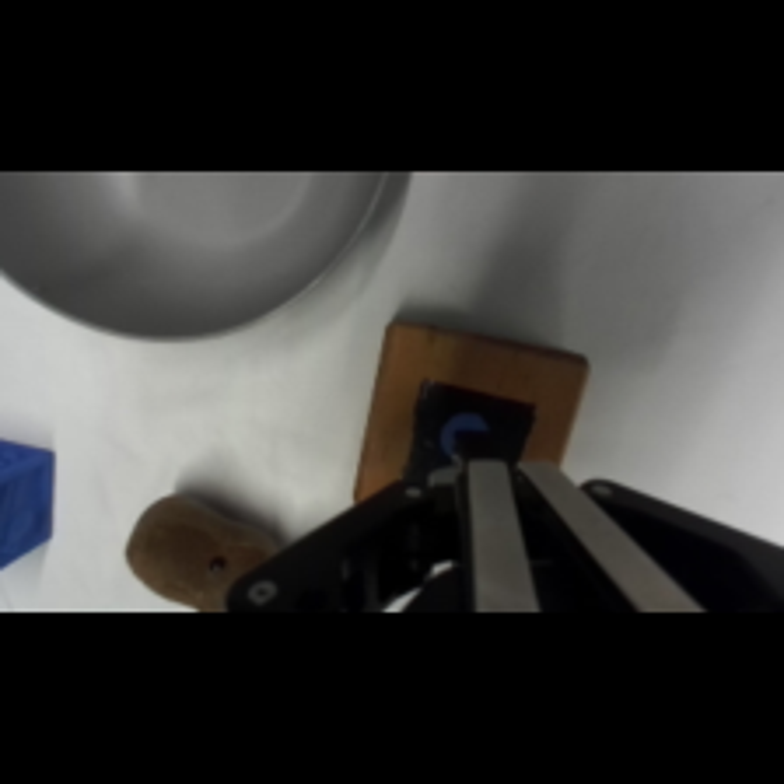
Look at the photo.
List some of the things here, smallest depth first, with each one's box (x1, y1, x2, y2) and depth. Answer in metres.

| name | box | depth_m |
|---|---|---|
| wooden block | [357, 326, 588, 500] | 0.179 |
| gray metal bowl | [0, 172, 388, 340] | 0.197 |
| blue plastic block | [0, 441, 56, 570] | 0.224 |

